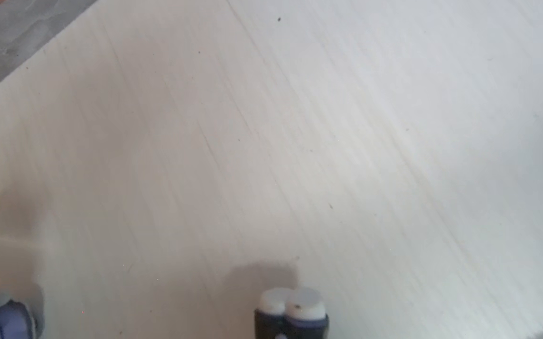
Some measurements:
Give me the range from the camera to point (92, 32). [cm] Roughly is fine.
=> 16
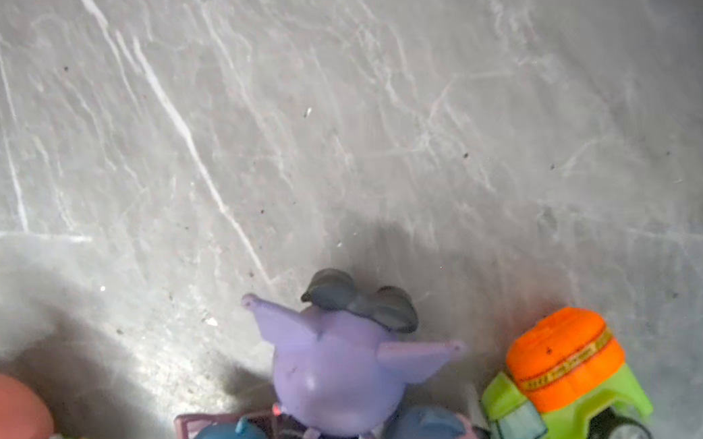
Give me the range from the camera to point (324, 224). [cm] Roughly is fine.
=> 15
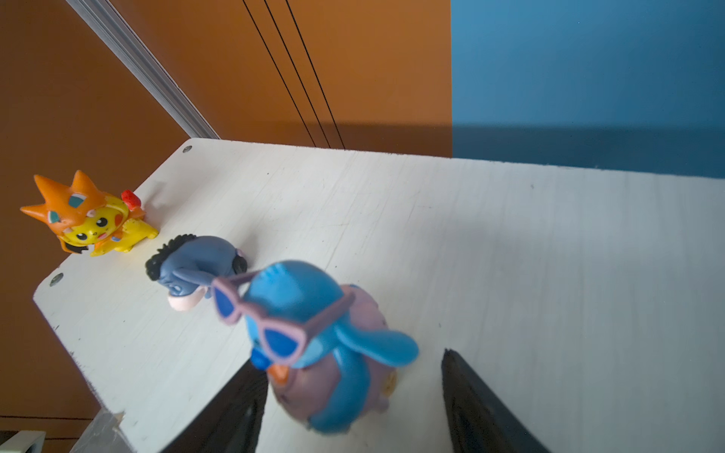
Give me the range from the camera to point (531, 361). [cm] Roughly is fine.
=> 9
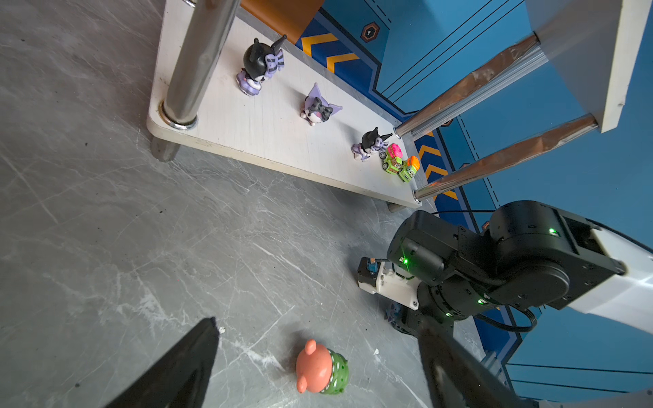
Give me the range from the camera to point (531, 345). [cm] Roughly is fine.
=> 62
